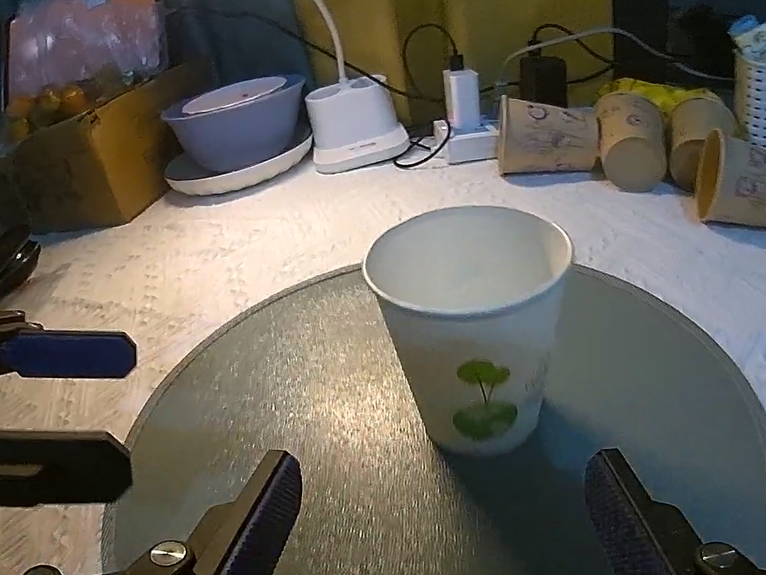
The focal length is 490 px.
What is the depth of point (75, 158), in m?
0.384
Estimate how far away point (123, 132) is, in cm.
41.2
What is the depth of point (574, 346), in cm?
24.5
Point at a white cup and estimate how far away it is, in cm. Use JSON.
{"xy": [469, 328], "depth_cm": 15.0}
